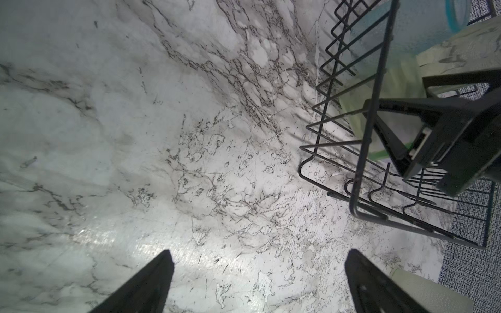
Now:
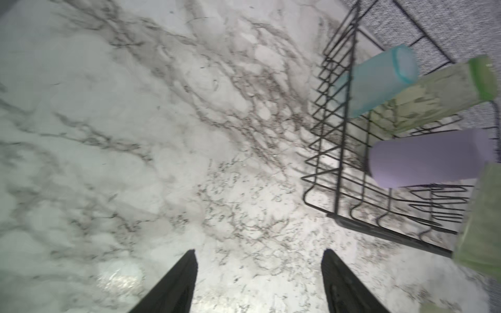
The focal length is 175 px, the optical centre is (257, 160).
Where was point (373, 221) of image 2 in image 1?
[365, 194]
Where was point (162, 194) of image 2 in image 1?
[114, 160]
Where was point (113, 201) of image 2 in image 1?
[31, 167]
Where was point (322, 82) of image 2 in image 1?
[338, 22]
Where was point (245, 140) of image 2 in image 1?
[233, 92]
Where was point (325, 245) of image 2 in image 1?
[316, 220]
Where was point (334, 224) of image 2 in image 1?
[328, 198]
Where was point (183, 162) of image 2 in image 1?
[144, 116]
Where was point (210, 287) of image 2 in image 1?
[186, 270]
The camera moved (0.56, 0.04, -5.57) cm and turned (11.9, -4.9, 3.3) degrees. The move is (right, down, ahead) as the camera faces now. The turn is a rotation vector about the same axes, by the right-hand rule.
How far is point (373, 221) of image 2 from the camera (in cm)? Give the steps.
Same point in image 1: (365, 194)
Lens distortion: small
Without the rotation = (365, 194) rotated by (-11.9, 4.9, -3.3) degrees = (398, 230)
Parallax in x = 398 - 373 = 25 px
Pixels from centre = 398 - 257 = 141 px
Depth = (focal length * move right - pixels from centre * move ahead) / parallax = (175 * 0.56 - 141 * (-5.57)) / 25 = (98 - (-785.37)) / 25 = 883.37 / 25 = 35.3 cm
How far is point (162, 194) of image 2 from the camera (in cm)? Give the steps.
Same point in image 1: (114, 160)
Lens distortion: small
Without the rotation = (114, 160) rotated by (-11.9, 4.9, -3.3) degrees = (135, 203)
Parallax in x = 135 - 162 = -27 px
Pixels from centre = 135 - 257 = -122 px
Depth = (focal length * move right - pixels from centre * move ahead) / parallax = (175 * 0.56 - (-122) * (-5.57)) / (-27) = (98 - 679.54) / (-27) = -581.54 / (-27) = 21.5 cm
